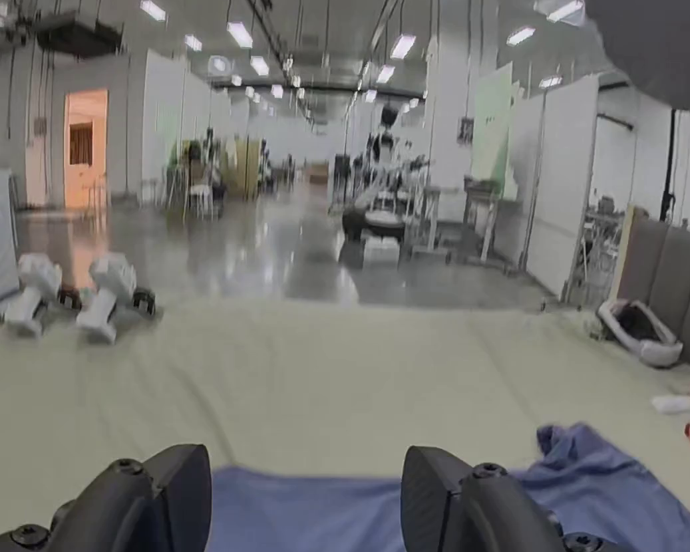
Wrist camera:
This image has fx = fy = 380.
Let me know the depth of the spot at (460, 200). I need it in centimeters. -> roughly 501.2 cm
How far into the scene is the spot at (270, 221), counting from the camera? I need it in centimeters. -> roughly 515.3 cm
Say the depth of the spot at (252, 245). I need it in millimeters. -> roughly 3966 mm
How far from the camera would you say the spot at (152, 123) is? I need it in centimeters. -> roughly 597.7 cm
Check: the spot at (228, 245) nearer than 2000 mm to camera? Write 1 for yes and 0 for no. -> 0
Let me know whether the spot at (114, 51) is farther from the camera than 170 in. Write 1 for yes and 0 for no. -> 1
